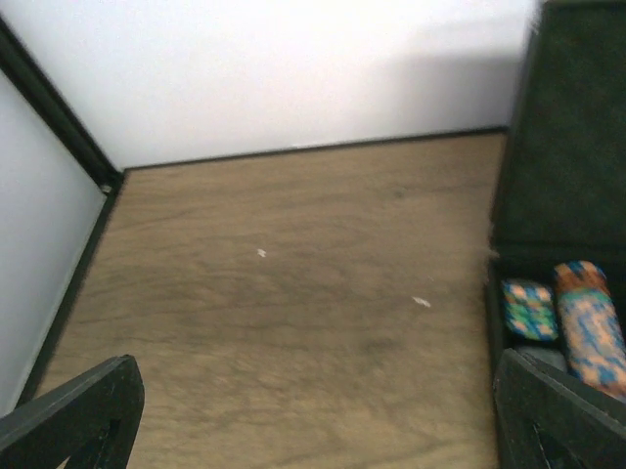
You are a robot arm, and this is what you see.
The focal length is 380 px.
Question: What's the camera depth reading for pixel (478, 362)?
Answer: Approximately 33.4 cm.

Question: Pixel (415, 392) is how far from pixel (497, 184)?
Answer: Approximately 19.7 cm.

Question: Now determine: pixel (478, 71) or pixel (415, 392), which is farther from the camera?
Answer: Pixel (478, 71) is more distant.

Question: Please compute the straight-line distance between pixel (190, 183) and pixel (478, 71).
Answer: The distance is about 40.1 cm.

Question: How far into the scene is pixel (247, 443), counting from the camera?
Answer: Roughly 32.1 cm.

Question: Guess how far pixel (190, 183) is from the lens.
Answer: Approximately 52.7 cm.

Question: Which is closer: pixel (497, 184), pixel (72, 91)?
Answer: Looks like pixel (497, 184).

